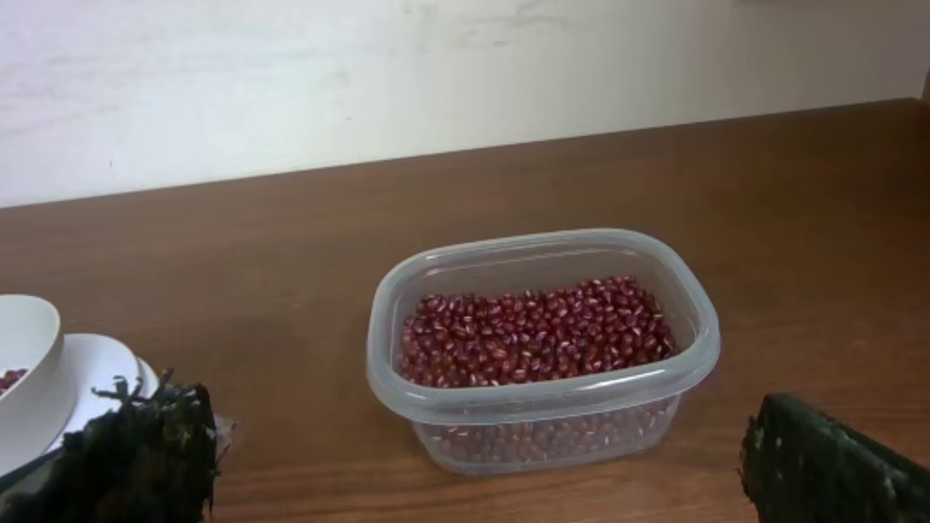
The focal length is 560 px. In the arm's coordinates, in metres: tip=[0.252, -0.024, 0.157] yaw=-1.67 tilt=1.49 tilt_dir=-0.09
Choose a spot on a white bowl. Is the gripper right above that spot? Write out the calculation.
White bowl: at (2, 331)
Spot straight below the gripper: below the picture
Error right in the picture ≈ -0.274 m
Error up in the picture ≈ 0.159 m
Picture right, in the arm's axes = (cos(yaw), sin(yaw)) = (cos(-1.67), sin(-1.67)) = (-0.099, -0.995)
Picture up, in the arm's axes = (-sin(yaw), cos(yaw)) = (0.995, -0.099)
Move = error right · picture right + error up · picture up = -0.274 · (-0.099, -0.995) + 0.159 · (0.995, -0.099) = (0.185, 0.257) m
Target = tip + move = (0.252, -0.024) + (0.185, 0.257) = (0.437, 0.233) m
Length of the move = √(0.185² + 0.257²) = 0.317 m
Lined up (within 0.02 m)? 0.317 ≥ 0.02, so no
